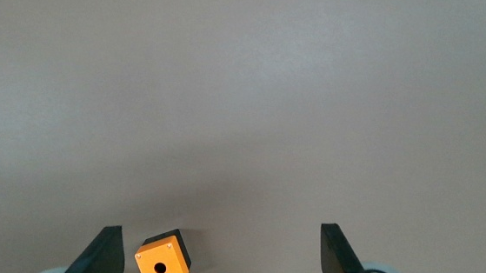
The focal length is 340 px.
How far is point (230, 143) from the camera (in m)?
0.65
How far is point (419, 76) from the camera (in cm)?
63.3
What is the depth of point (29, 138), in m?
0.66
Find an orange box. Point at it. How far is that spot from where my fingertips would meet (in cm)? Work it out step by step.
Where the fingertips would meet: at (222, 230), depth ≈ 16.4 cm
Orange box: at (162, 258), depth ≈ 59.7 cm
Forward = object depth − fingertip depth = 59.7 − 16.4 = 43.3 cm
Right of the fingertips ≈ -13.6 cm
Down from the fingertips ≈ 20.9 cm
Distance = √(forward² + right² + down²) = √(43.3² + (-13.6)² + 20.9²) = 50.0 cm
